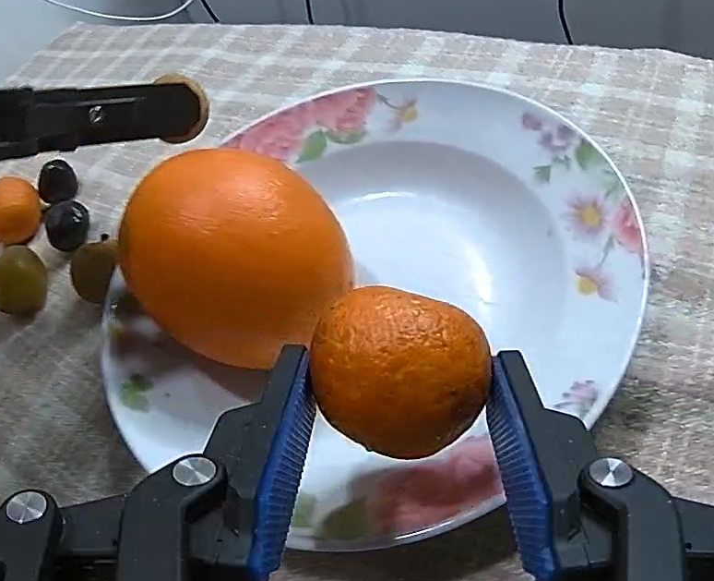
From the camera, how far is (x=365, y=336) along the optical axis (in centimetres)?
10.7

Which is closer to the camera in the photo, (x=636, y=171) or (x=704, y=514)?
(x=704, y=514)

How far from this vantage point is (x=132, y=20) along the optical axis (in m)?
0.564

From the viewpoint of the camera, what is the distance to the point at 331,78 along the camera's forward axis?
297 millimetres

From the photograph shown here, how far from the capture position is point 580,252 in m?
0.164

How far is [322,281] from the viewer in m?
0.159

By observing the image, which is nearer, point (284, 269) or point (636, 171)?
point (284, 269)

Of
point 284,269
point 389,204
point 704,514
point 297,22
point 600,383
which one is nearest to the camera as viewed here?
point 704,514

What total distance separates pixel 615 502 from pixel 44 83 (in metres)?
0.500

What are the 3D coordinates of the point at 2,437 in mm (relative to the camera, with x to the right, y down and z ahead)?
(-150, 66, 201)

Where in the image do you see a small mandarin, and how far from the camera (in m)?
(402, 369), 0.104 m

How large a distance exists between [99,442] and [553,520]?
0.172m

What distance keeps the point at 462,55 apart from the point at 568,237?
156 mm

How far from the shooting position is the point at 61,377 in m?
0.213

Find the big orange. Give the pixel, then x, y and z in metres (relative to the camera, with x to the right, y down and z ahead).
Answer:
(232, 253), at (-0.033, -0.009, 0.148)

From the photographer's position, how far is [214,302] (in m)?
0.151

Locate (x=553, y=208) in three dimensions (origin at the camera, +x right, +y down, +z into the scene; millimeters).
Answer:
(65, -27, 179)

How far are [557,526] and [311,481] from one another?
3.39 inches

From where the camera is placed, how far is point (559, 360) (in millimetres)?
146
